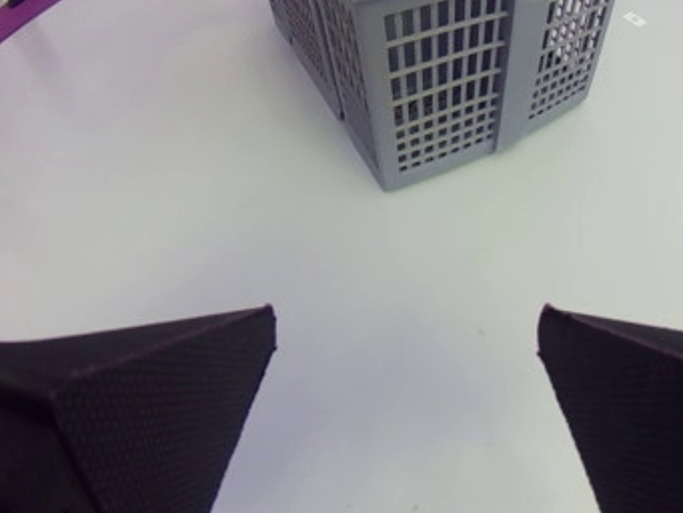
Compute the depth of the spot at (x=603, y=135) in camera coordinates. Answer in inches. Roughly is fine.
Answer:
Looks like 9 in.
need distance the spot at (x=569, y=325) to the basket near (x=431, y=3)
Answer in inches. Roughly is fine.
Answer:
roughly 5 in
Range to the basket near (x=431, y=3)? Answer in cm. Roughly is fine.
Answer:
14 cm.
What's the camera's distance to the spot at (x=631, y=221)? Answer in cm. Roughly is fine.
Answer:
The camera is 20 cm from the spot at (x=631, y=221).
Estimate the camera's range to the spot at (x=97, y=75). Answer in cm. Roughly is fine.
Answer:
That's 36 cm.
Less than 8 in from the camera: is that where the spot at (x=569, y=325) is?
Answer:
Yes.
